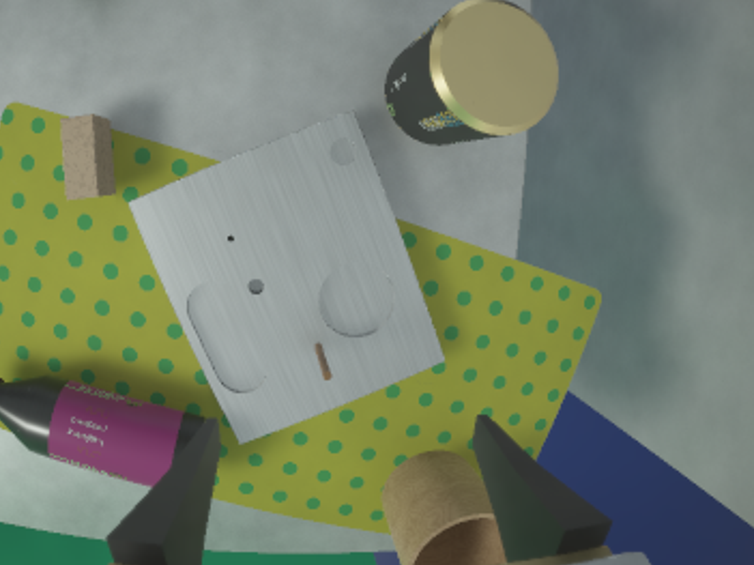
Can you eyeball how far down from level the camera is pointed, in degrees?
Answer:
About 74 deg
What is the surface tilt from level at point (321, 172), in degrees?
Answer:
About 1 deg
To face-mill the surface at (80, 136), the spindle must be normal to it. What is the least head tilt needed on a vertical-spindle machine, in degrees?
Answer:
About 0 deg
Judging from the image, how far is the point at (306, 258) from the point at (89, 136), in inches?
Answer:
About 6 inches
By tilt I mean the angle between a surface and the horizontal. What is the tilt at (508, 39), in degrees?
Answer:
About 0 deg
